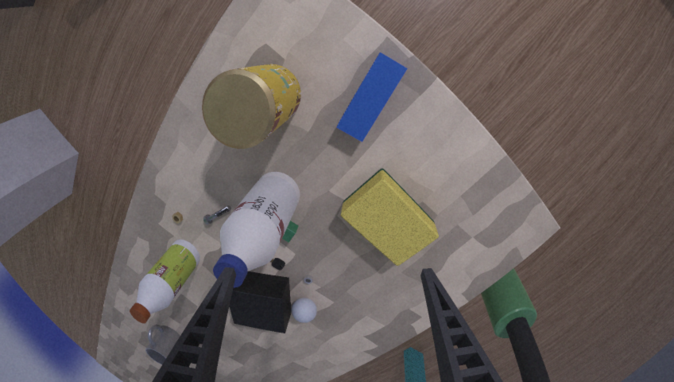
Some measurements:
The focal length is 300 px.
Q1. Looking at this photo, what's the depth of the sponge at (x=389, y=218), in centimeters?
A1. ~36.2 cm

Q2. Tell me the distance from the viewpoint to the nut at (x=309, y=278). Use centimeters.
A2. ~45.9 cm

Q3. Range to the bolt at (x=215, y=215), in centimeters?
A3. ~42.1 cm

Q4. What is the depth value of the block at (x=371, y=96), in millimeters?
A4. ~315 mm

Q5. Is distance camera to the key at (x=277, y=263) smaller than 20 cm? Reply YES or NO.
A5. NO

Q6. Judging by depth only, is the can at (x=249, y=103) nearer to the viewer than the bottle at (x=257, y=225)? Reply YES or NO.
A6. YES

